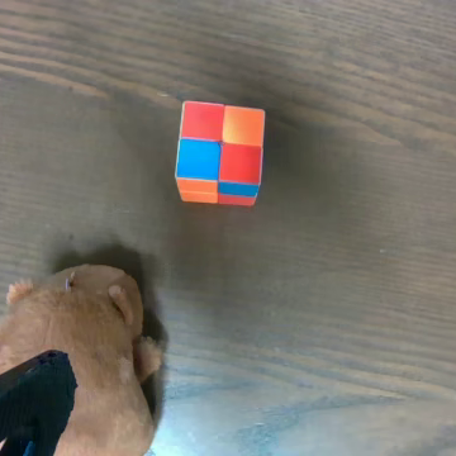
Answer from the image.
To push the brown furry plush toy toward the cube located at (221, 150), which side of the brown furry plush toy does my hand go on, left or right, from the camera's view? left
If the arm is centered on the brown furry plush toy and needs to be centered on the cube located at (221, 150), does it move right or left in the camera view? right
If the screen darkens row by row starting at the bottom, which of the brown furry plush toy or the cube located at (221, 150) goes dark first? the brown furry plush toy
